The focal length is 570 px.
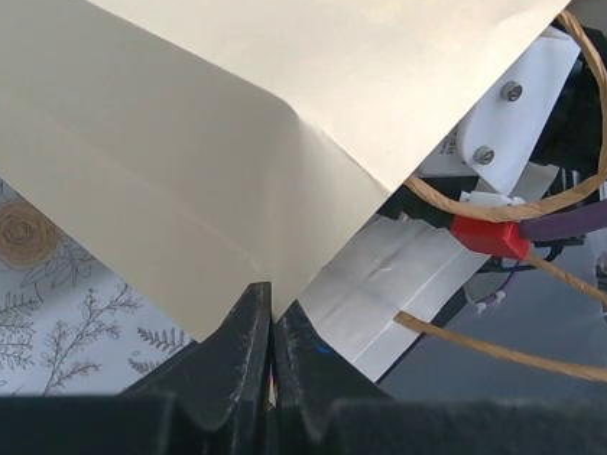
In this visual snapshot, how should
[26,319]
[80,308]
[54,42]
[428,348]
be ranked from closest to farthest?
[54,42]
[26,319]
[80,308]
[428,348]

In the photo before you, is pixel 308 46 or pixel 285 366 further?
pixel 308 46

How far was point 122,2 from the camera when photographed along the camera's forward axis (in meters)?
0.129

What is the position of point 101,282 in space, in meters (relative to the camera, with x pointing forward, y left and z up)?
(0.343, 0.124, -0.034)

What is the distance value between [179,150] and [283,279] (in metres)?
0.038

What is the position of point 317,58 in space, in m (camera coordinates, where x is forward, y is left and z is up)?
(0.117, -0.003, 0.035)

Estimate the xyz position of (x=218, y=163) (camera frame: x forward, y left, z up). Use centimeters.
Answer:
(12.4, 1.9, 1.4)

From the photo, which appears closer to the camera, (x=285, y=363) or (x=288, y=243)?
(x=285, y=363)

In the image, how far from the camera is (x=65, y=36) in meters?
0.142

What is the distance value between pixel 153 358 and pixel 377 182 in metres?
0.295

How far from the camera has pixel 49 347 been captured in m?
0.319

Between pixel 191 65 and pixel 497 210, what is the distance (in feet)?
0.332

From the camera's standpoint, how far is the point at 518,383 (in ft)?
2.102

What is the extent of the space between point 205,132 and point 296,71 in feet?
0.080

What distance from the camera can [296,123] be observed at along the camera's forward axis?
10.5 centimetres

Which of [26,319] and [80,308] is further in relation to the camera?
[80,308]

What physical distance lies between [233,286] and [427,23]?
77 mm

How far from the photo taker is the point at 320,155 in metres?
0.106

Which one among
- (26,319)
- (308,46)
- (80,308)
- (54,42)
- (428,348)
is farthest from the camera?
(428,348)

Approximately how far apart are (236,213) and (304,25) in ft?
0.144

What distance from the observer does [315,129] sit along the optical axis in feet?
0.342

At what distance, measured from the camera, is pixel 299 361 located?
0.091 m

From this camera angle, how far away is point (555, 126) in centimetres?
22.2
